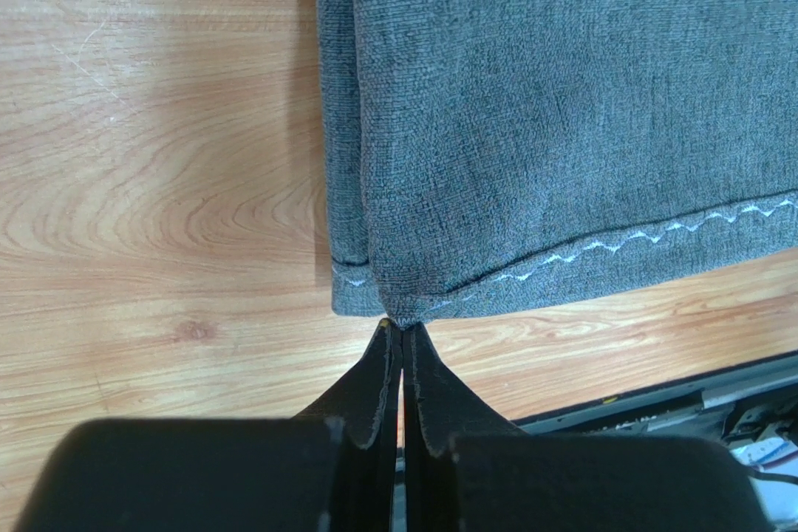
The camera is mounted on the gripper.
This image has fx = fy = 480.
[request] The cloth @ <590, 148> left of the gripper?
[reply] Nope.
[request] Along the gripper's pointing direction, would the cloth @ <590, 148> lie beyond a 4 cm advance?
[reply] Yep.
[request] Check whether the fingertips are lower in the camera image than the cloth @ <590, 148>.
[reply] Yep.
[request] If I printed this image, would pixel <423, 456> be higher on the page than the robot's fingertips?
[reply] Nope.
